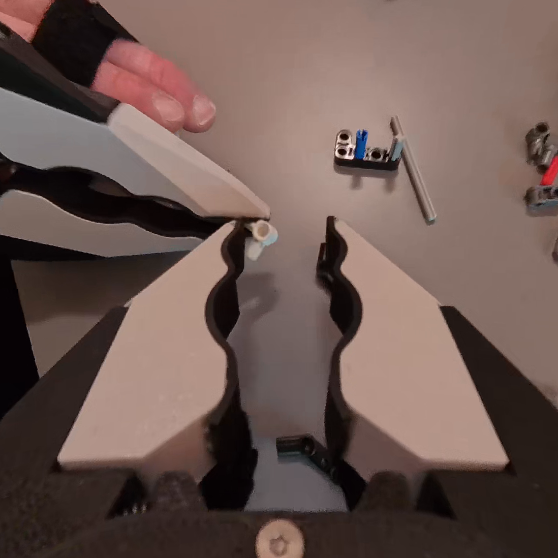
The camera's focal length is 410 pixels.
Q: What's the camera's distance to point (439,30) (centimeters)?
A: About 21.0 cm
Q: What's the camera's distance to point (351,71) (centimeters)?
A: About 21.1 cm
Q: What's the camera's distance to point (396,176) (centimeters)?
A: About 19.6 cm
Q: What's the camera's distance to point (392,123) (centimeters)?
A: About 19.8 cm
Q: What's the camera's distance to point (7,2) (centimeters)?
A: About 14.1 cm
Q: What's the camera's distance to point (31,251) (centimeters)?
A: About 16.8 cm
